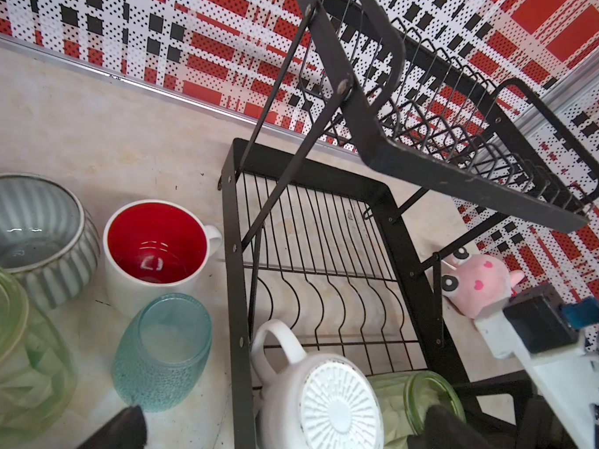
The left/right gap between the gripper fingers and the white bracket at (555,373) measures 162 millimeters right.
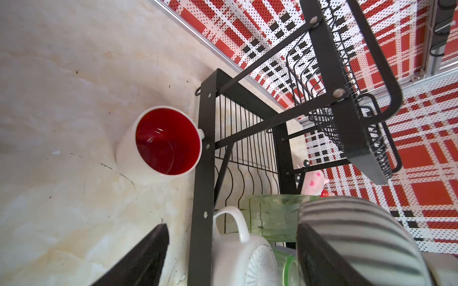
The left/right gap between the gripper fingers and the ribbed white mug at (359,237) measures 87 millimeters right.
